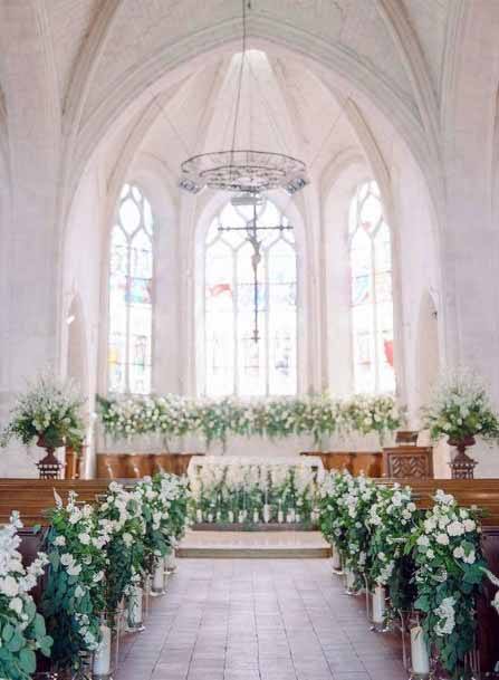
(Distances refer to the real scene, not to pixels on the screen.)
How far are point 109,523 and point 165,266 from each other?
48.9ft

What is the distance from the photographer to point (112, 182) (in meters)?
18.5

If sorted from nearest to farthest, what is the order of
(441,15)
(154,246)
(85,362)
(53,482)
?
(53,482) < (441,15) < (85,362) < (154,246)

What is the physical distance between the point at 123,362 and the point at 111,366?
0.37 m

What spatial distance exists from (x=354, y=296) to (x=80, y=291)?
676cm

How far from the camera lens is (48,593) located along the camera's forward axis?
496 centimetres

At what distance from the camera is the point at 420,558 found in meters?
4.99

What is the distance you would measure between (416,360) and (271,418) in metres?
3.26

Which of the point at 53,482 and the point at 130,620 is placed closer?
the point at 130,620

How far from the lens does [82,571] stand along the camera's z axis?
197 inches

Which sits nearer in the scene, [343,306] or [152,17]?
[152,17]

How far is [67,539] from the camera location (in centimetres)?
503

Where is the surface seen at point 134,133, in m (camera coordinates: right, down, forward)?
(-2.54, -4.56, 18.36)

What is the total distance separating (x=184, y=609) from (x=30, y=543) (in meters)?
3.15

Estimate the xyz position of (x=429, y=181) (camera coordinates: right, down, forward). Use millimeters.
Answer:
(3179, -2803, 14703)

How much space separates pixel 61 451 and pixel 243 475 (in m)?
3.29

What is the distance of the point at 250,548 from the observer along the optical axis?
11.6 m

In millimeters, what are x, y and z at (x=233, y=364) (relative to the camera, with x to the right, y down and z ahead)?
(-384, 604, 20453)

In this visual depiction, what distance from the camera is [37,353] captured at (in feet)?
47.2

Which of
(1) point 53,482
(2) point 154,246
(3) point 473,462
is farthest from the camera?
(2) point 154,246

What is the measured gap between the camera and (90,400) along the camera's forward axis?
57.4 feet

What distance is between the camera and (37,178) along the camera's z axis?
14789 mm

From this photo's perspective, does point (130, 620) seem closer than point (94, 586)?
No
